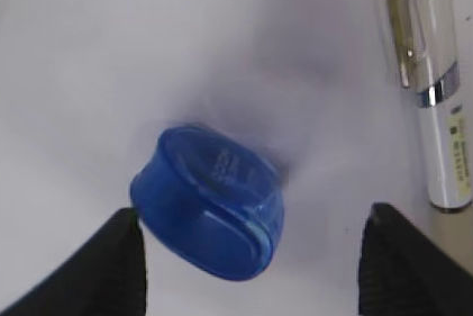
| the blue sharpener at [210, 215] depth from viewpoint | 0.128 meters |
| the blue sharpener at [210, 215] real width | 0.038 meters |
